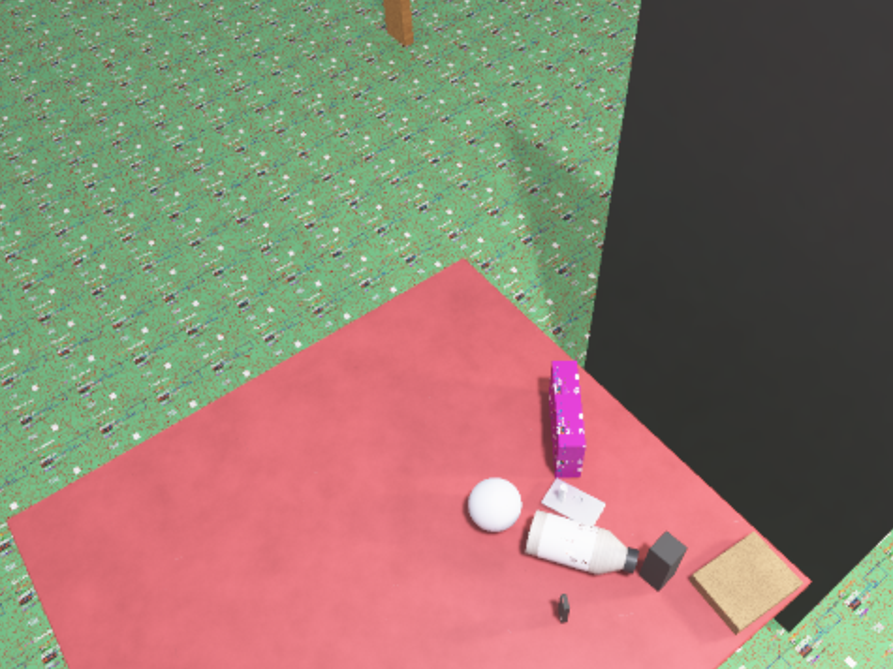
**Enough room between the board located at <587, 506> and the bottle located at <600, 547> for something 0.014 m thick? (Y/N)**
N

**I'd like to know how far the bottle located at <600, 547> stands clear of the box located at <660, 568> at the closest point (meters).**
approximately 0.008 m

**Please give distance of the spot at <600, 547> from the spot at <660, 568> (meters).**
approximately 0.071 m

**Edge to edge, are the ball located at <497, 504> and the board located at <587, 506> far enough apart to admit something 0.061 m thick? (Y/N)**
N

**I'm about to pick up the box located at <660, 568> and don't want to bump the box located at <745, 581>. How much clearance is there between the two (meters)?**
approximately 0.018 m

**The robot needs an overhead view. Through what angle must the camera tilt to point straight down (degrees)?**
approximately 39 deg

